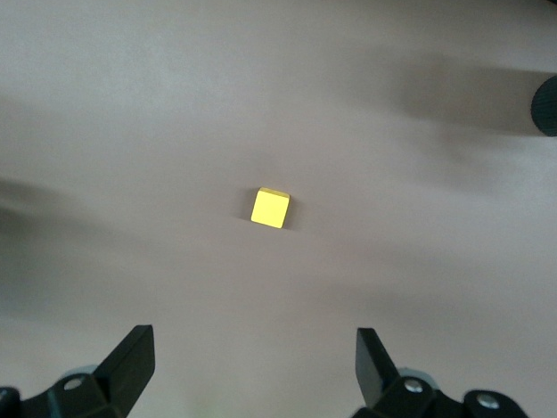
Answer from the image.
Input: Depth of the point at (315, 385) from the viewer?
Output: About 643 millimetres.
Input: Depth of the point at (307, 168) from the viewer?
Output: About 570 millimetres.
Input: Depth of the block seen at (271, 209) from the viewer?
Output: About 534 millimetres.
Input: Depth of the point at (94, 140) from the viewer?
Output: About 578 millimetres.
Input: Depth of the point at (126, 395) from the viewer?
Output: About 125 millimetres.
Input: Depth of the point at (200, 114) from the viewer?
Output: About 562 millimetres.
